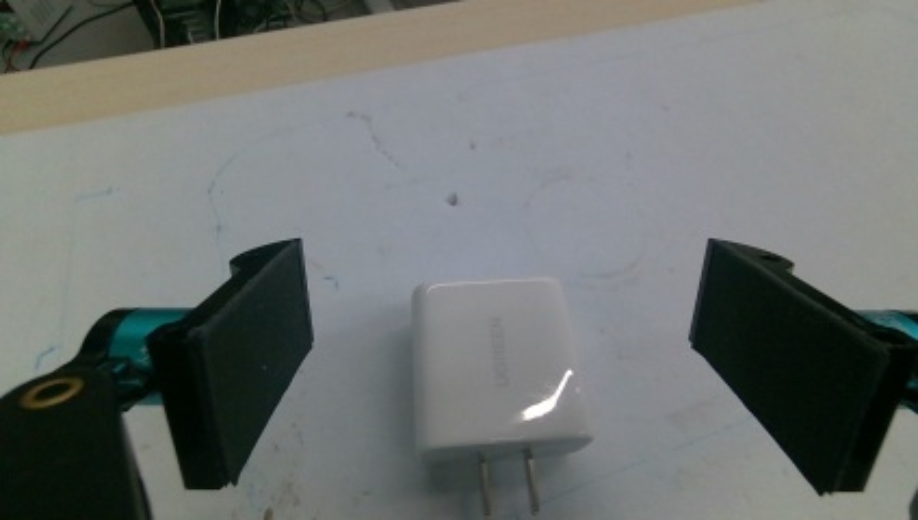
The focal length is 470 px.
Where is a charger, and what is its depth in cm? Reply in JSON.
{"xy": [499, 395], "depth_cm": 12.3}
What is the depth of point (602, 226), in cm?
19.0
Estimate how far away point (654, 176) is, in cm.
20.6
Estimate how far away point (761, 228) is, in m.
0.193
